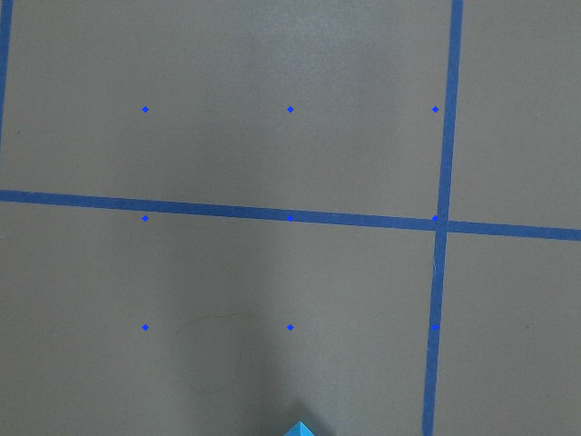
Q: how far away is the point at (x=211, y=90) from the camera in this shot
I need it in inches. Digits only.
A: 13.9
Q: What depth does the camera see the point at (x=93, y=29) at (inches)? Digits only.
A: 14.0
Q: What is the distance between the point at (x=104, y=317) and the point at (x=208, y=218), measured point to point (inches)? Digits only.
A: 4.9
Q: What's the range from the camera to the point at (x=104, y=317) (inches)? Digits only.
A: 14.3
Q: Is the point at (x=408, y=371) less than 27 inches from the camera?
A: yes
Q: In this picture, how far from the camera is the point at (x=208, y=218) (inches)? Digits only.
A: 14.1
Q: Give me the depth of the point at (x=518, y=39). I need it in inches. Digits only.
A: 13.8
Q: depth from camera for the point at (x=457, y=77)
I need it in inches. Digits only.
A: 13.9
